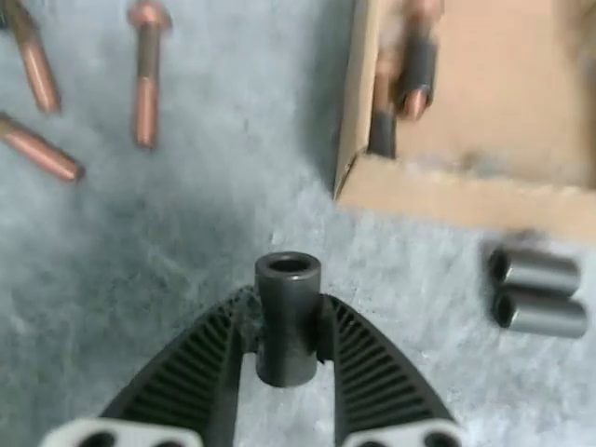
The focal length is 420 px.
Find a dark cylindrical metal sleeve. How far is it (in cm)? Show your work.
Location: (288, 279)
Edges: (287, 251), (290, 386)
Apparent span = √((290 − 287)² + (386 − 251)²) = 135 px
Physical span ≈ 3.8 cm
Distance from the camera = focal length × physical span / apparent span = 420 × 3.8 / 135 = 11.8 cm
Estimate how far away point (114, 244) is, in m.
0.18
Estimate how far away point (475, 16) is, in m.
0.26
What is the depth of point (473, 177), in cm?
16.7
